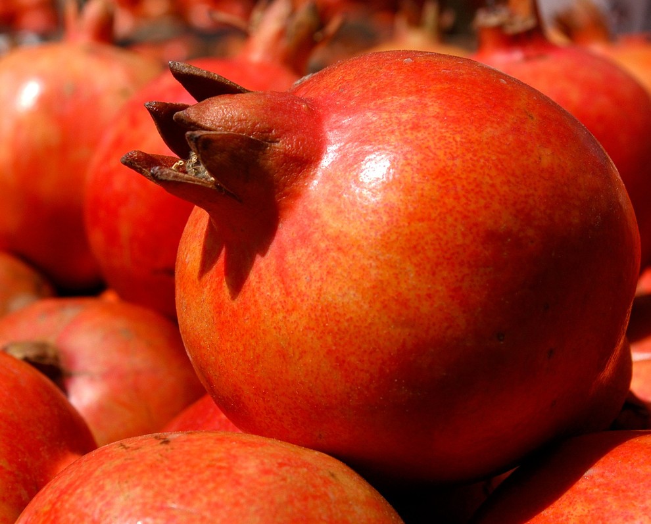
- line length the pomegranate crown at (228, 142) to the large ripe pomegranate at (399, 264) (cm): 4.5
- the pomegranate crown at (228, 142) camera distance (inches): 10.0
